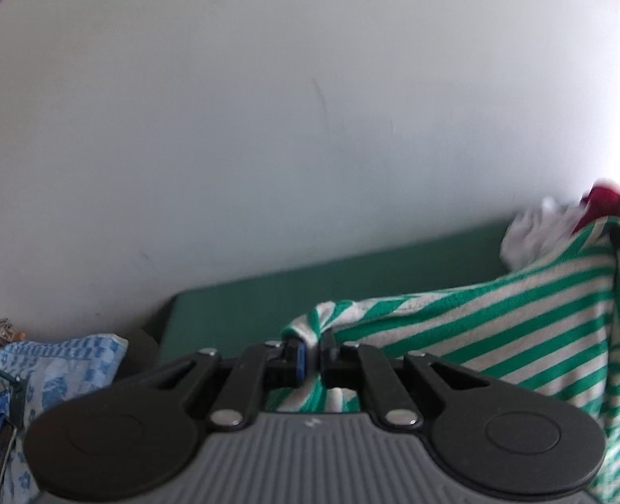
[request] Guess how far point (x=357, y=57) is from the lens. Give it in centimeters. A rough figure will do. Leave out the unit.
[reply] 30
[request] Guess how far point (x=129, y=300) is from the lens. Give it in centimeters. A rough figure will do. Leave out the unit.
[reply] 45
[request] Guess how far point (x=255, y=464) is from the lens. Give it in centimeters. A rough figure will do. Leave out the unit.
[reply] 4
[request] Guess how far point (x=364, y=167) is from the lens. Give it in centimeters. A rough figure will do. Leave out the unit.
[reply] 39
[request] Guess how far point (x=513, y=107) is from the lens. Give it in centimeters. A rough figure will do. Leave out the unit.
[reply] 34
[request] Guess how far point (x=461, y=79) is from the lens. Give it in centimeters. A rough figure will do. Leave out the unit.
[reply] 32
